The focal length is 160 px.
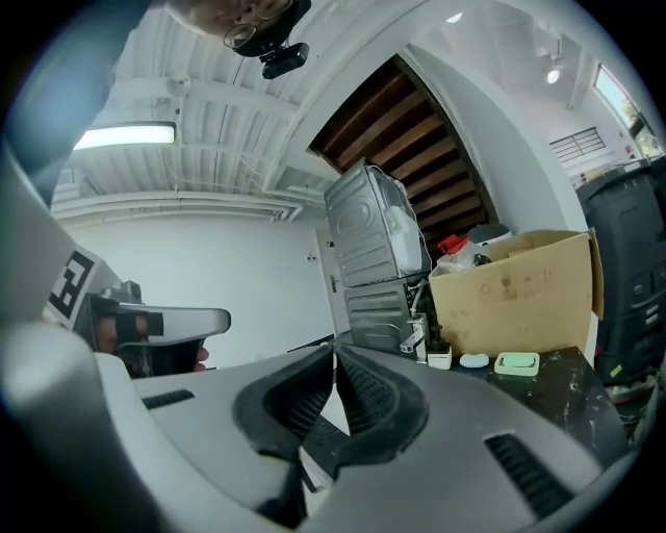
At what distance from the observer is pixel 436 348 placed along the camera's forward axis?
1.299ft

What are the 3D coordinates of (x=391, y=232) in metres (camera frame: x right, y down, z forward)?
(0.338, -0.203, 0.891)

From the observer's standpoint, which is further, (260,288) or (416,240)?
(260,288)

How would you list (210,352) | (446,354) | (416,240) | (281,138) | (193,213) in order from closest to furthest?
1. (446,354)
2. (416,240)
3. (281,138)
4. (210,352)
5. (193,213)

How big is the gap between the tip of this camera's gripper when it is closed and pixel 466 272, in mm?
466

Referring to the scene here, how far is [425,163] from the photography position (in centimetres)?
132.9

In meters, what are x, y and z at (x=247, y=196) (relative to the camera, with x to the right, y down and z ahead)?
(-1.169, -0.946, 1.848)

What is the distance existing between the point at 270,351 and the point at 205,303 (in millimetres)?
1079

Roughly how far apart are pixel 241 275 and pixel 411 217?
214.9 centimetres

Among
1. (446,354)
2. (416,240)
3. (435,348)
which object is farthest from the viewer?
(416,240)

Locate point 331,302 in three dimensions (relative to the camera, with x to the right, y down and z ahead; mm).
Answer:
(-58, 648, 2832)

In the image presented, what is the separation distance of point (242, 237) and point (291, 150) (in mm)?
1416

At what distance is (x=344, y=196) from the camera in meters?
1.087

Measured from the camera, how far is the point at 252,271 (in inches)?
83.58

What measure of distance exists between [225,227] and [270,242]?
714 mm

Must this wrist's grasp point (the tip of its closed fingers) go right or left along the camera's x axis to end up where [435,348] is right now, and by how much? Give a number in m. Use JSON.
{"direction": "right", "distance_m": 0.312}

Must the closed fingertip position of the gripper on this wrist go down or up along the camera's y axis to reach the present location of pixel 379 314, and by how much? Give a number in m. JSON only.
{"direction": "down", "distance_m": 0.249}

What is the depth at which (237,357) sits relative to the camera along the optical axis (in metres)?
1.700

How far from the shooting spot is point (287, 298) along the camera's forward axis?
235.1 centimetres

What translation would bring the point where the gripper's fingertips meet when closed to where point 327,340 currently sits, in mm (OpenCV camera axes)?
(-121, 1229, 2474)

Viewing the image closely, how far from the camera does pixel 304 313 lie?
245.5 cm

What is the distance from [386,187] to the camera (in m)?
0.999

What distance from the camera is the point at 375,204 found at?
913 mm

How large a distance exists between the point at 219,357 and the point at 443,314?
2.347m

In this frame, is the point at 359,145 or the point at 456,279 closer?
the point at 456,279

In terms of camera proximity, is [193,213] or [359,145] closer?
[359,145]

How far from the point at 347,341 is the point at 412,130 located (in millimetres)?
2884
